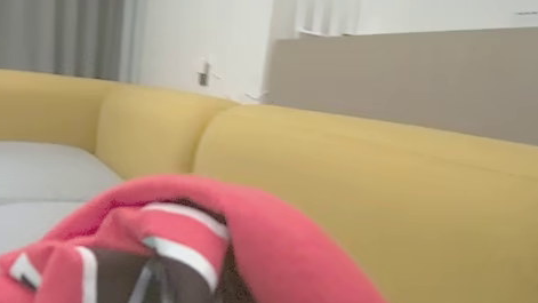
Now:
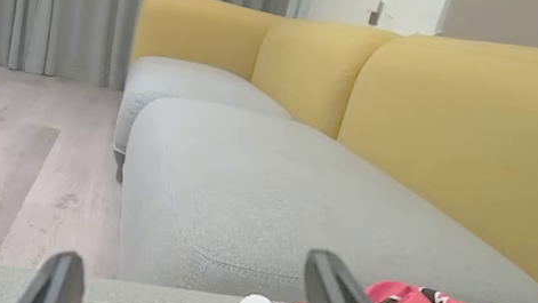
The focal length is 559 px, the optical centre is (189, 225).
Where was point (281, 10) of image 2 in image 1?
[114, 73]
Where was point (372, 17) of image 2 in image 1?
[202, 78]
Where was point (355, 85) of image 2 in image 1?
[196, 159]
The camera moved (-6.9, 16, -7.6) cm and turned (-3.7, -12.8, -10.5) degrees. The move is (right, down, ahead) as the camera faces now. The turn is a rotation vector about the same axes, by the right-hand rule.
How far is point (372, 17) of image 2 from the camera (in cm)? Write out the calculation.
Match in image 1: (202, 78)
Lens distortion: small
With the camera's turn undone = (202, 78) rotated by (3.7, 12.8, 10.5) degrees = (363, 50)
Disparity in y = 50 - 17 = 33 px
Pixels from centre = 50 - 225 = -175 px
Depth = (focal length * move down - pixels from centre * move ahead) / disparity = (559 * 16 - (-175) * (-7.6)) / 33 = (8944 - 1330) / 33 = 7614 / 33 = 230.7 cm
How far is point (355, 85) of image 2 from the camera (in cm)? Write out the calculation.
Match in image 1: (196, 159)
Lens distortion: small
With the camera's turn undone = (196, 159) rotated by (3.7, 12.8, 10.5) degrees = (339, 134)
Disparity in y = 134 - 85 = 49 px
Pixels from centre = 134 - 225 = -91 px
Depth = (focal length * move down - pixels from centre * move ahead) / disparity = (559 * 16 - (-91) * (-7.6)) / 49 = (8944 - 691.6) / 49 = 8252.4 / 49 = 168.4 cm
